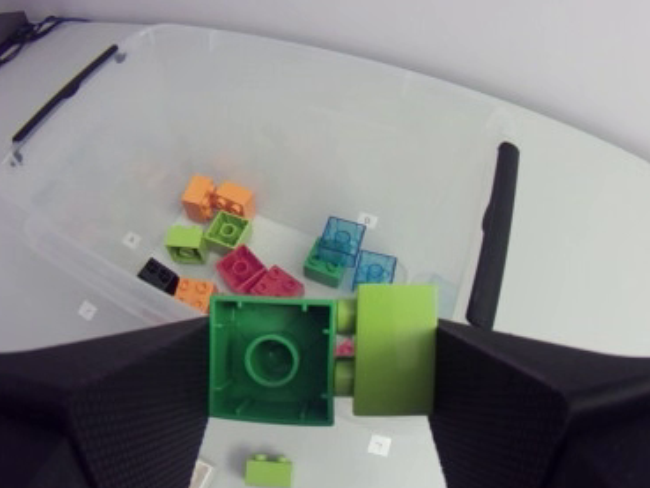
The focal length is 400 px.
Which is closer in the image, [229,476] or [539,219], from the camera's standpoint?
[229,476]

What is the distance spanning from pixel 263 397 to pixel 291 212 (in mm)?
259

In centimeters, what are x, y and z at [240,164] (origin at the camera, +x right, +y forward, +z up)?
(-7.3, 33.7, 6.8)

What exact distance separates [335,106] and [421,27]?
1.020 ft

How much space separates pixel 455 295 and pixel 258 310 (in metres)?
0.089

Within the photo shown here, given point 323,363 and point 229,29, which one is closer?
point 323,363

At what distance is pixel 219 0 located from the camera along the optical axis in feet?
1.741

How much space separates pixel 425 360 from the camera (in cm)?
9.8

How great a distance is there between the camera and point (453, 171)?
25.4cm

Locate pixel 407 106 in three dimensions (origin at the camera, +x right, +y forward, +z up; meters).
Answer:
(0.051, 0.234, 0.085)

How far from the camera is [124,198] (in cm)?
30.5

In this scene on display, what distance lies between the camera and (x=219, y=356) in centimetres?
10.2

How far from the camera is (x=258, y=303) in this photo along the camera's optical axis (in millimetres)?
107

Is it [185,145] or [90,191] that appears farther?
[185,145]

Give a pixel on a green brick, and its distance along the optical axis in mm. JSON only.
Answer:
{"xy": [275, 360], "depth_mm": 106}

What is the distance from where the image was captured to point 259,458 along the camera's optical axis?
0.246 metres

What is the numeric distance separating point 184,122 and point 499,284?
28.5 centimetres

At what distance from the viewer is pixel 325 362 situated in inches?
4.16
